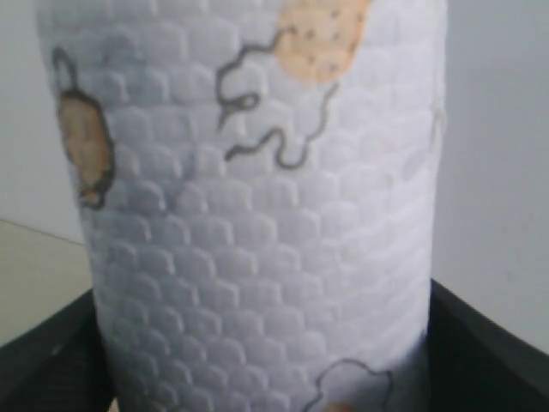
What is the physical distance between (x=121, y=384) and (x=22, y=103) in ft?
1.573

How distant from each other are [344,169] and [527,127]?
246 millimetres

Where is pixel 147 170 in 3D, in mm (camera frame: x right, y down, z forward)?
(-19, -3, 62)

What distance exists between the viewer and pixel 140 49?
0.187 ft

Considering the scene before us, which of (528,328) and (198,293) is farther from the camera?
(528,328)

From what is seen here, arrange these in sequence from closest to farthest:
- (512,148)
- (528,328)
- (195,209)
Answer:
(195,209)
(512,148)
(528,328)

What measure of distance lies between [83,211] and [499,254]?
297 millimetres

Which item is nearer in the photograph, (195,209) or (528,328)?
(195,209)

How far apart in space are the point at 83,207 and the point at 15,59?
470 millimetres

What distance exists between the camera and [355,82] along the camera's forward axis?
2.38 inches

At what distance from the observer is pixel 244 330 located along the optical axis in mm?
68

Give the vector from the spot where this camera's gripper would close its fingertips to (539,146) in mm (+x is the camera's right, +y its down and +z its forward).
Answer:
(163, -57, 141)

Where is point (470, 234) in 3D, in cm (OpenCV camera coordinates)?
(13.9, 3.3, 30.0)

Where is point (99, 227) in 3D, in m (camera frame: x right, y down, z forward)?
(-0.028, 0.006, 0.069)

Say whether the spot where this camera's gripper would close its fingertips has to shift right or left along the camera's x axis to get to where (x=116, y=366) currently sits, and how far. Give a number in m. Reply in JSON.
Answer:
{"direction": "left", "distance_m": 0.029}

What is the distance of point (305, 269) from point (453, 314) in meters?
0.034

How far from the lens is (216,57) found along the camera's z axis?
5.6 centimetres

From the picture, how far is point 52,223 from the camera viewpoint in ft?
1.741

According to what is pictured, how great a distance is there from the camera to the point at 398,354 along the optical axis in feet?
0.256

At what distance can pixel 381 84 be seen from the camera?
6.2cm

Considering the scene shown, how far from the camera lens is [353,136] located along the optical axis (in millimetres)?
63

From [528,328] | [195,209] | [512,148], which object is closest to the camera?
[195,209]

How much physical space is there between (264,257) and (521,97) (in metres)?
0.251

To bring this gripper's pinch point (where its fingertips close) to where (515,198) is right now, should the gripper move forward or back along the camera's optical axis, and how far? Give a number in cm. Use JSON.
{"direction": "forward", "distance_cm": 15.8}

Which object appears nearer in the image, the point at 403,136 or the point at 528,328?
the point at 403,136

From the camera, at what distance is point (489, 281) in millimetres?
306

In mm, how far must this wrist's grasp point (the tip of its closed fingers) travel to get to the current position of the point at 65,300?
351
